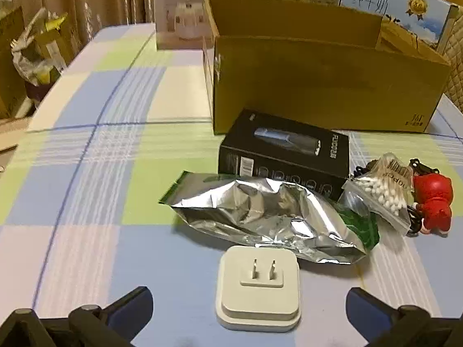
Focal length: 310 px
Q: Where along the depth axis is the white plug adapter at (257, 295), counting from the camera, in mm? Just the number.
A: 212
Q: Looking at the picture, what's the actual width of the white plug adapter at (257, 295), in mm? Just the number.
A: 60
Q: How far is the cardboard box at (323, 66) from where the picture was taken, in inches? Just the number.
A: 12.3
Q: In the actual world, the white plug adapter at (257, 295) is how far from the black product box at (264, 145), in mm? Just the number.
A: 151
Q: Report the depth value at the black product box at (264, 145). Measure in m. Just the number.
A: 0.295
